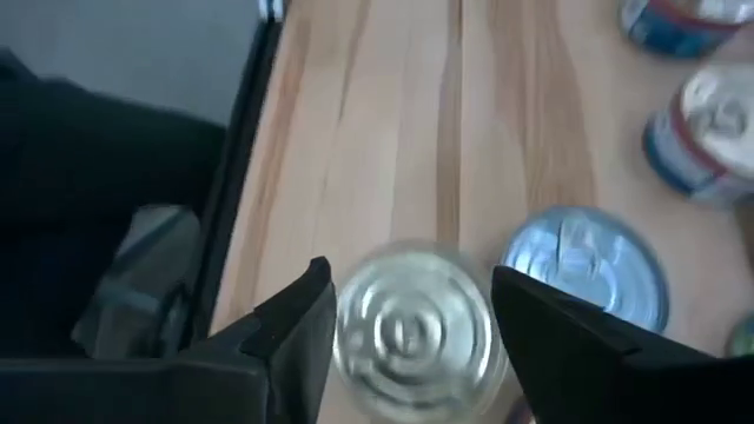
Does reaching the silver-lidded tin @ column 574, row 247 mean moving the hand left or right?
Answer: right
How far away along the pointing direction is the silver-lidded tin @ column 574, row 247 from the gripper fingertips, in inches? No need to be exact.
Answer: 4
How far past the fingertips, in the pointing direction, is the blue-labelled tin @ column 679, row 28, in inches? No need to be exact.
Answer: 8
How far left or right of the fingertips is the blue-labelled tin @ column 679, row 28, in inches? No need to be exact. Use signs: + is left.
Answer: -8
How far is the blue-labelled tin @ column 679, row 28 displaced vertically from the end effector's aim, in the end effector frame, in inches? No need to be exact. Count down as positive.
Answer: -3
